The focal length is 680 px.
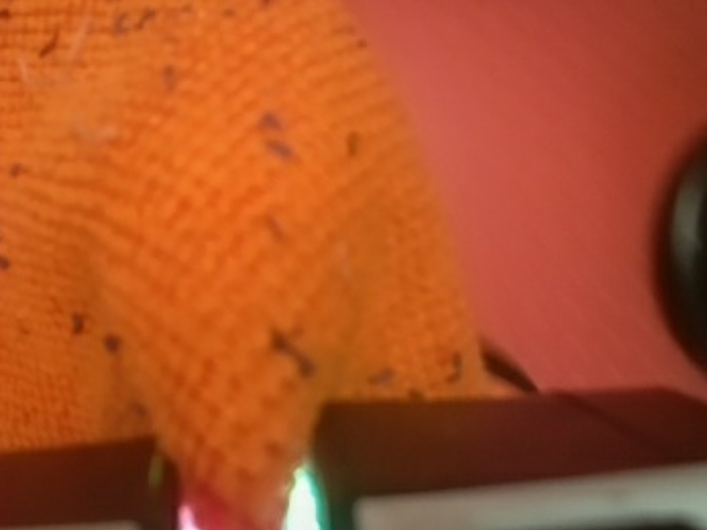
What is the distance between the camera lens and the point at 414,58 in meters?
0.188

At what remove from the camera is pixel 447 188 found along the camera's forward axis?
190mm

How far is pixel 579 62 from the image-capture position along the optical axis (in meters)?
0.200

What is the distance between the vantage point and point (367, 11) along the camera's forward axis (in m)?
0.185

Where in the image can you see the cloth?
[184,206]

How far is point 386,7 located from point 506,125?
47mm

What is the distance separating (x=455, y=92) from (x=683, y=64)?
73 mm

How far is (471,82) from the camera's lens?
192mm

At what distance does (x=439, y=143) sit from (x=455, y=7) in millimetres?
39

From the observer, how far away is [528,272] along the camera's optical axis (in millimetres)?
196

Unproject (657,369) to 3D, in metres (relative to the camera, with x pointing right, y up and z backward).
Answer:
(0.088, -0.031, -0.206)

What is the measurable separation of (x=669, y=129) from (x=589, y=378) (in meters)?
0.077

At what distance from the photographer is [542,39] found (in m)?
0.198

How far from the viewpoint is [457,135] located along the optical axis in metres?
0.191

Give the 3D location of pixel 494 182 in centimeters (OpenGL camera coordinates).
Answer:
(3.9, 2.3, -19.3)
